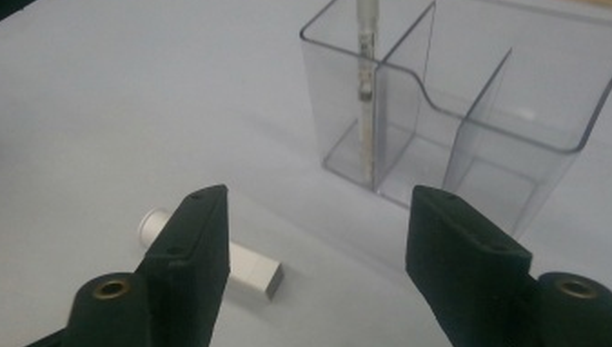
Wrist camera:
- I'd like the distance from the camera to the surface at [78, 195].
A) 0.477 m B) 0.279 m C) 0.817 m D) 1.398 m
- B
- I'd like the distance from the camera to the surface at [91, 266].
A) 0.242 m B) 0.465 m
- A
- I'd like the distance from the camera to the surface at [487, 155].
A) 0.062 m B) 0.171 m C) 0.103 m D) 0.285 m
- B
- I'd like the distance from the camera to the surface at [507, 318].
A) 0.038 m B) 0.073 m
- B
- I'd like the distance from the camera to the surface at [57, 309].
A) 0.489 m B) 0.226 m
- B
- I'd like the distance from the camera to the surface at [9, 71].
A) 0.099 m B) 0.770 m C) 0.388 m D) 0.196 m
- C
